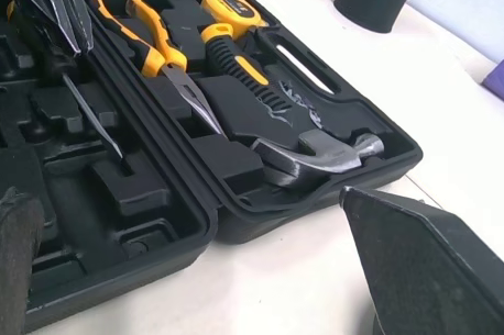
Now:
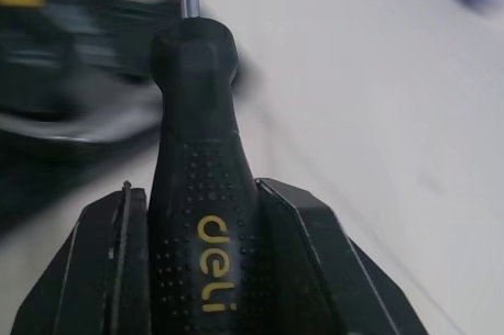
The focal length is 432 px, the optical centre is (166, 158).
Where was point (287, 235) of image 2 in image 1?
on the gripper
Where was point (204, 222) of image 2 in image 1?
moved
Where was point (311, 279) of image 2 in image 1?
on the gripper
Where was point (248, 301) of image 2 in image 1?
on the gripper
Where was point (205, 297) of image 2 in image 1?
moved
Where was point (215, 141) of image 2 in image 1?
moved
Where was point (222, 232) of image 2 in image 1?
moved
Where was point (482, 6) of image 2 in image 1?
out of view
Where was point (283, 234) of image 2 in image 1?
on the gripper
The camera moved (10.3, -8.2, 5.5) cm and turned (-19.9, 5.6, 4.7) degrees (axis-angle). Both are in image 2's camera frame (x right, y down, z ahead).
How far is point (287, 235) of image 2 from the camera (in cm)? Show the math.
In image 1: it moves with the camera, so can't triangulate
Estimated depth ≈ 7.2 cm
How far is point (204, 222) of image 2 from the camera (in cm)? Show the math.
In image 1: it moved, so can't triangulate
Estimated depth ≈ 7.7 cm
